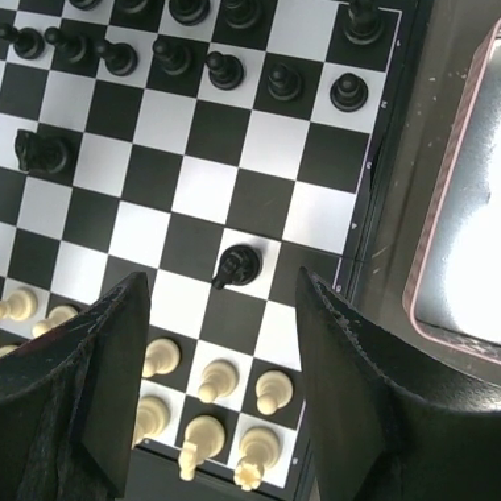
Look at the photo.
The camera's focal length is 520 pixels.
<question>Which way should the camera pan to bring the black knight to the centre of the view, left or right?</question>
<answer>Left.</answer>
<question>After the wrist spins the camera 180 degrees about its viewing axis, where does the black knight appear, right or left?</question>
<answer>Right.</answer>
